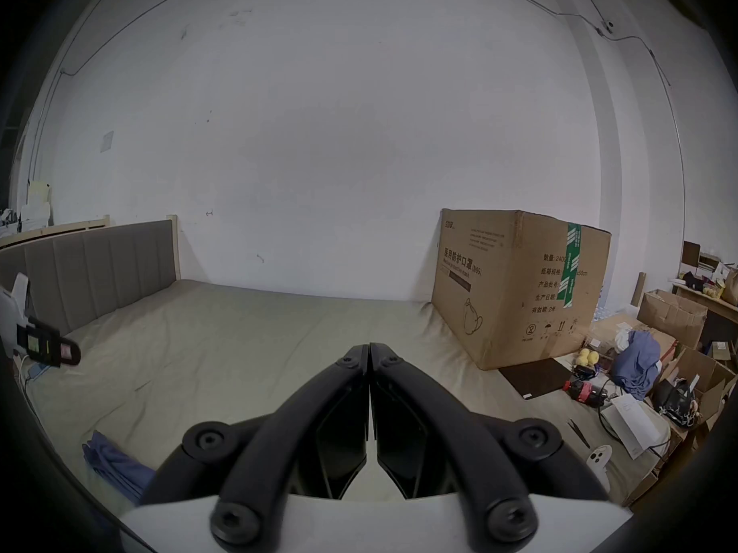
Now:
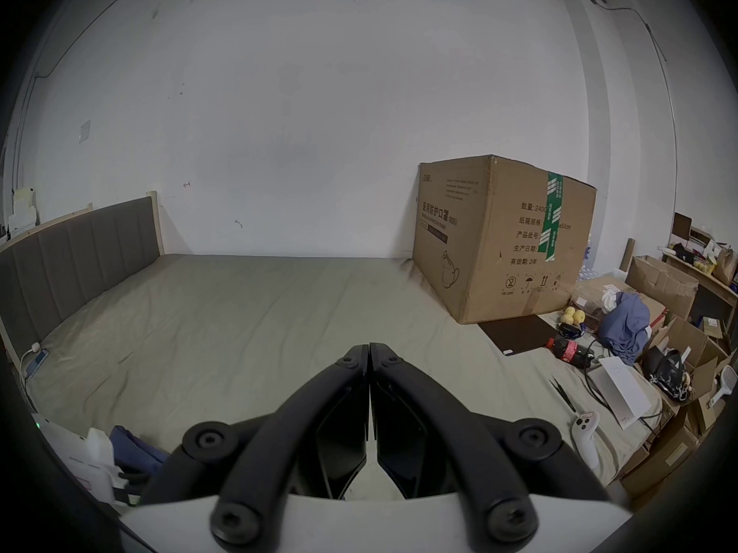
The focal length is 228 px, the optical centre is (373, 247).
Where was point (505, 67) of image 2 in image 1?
[523, 112]
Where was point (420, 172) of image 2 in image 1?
[443, 218]
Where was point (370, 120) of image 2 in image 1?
[395, 165]
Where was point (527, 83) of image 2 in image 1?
[543, 127]
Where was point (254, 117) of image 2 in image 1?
[282, 154]
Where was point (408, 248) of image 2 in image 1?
[427, 292]
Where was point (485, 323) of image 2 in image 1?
[506, 369]
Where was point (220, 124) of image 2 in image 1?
[248, 157]
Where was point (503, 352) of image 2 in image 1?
[522, 395]
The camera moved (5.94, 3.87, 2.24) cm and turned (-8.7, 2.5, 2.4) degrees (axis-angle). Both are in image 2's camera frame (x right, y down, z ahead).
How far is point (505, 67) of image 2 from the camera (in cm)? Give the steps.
Same point in image 1: (523, 112)
Lens distortion: too large to triangulate
Depth ≈ 92.7 cm
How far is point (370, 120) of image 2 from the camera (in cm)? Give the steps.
Same point in image 1: (395, 165)
Lens distortion: too large to triangulate
Depth ≈ 98.1 cm
